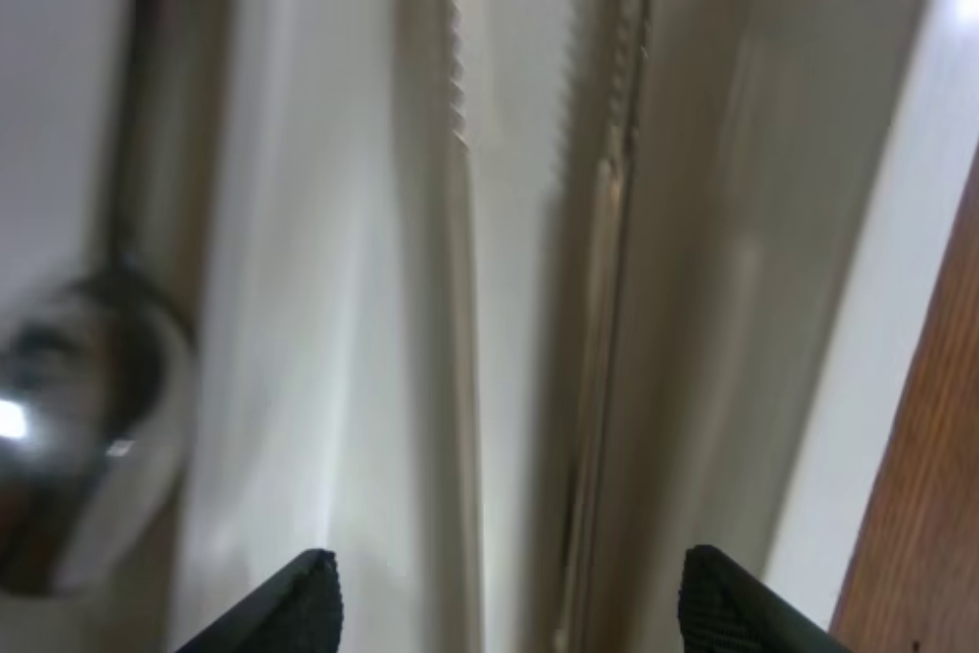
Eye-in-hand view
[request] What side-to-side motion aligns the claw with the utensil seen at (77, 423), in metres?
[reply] left 0.090
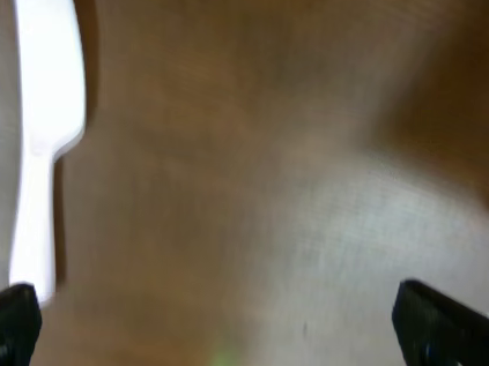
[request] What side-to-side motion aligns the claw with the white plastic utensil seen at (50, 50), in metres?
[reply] left 0.055
